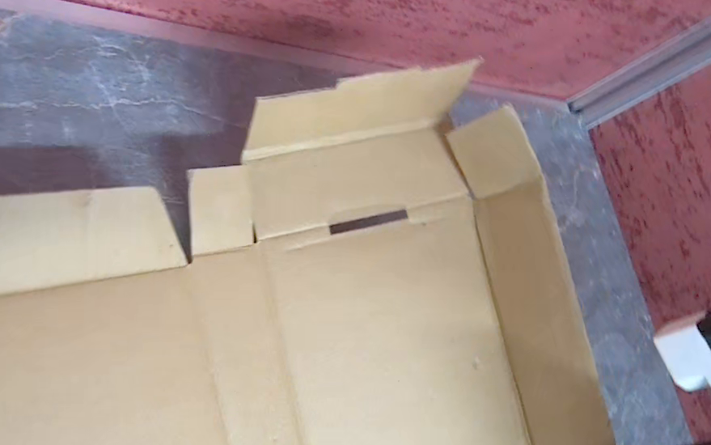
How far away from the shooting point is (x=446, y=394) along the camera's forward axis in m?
0.38

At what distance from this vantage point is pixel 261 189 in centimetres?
35.4

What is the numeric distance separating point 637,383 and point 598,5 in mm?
357

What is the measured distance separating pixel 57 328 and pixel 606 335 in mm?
563

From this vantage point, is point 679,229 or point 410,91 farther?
point 679,229

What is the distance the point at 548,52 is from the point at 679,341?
0.42m

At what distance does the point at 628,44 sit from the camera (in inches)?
28.77

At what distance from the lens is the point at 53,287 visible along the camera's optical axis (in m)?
0.27

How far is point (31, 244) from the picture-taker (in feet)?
0.85

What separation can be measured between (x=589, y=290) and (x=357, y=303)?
373 mm

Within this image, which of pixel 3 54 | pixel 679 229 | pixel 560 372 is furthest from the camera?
pixel 679 229

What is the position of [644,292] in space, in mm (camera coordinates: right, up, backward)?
(341, -88, -792)

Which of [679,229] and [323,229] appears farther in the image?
[679,229]

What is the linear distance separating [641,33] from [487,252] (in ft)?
1.35

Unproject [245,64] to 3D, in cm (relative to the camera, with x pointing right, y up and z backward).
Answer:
(-9.0, 11.7, -44.1)

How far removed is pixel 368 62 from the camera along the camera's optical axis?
1.845ft

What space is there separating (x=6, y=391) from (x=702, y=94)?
78.7cm

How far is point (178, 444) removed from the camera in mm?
282

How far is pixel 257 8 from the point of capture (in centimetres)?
45.1

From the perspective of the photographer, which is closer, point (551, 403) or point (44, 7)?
point (44, 7)

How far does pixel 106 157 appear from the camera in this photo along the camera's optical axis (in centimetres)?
33.1

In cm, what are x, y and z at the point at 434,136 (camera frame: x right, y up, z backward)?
(5.0, 5.5, -42.7)

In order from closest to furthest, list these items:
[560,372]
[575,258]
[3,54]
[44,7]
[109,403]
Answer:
[109,403], [3,54], [44,7], [560,372], [575,258]
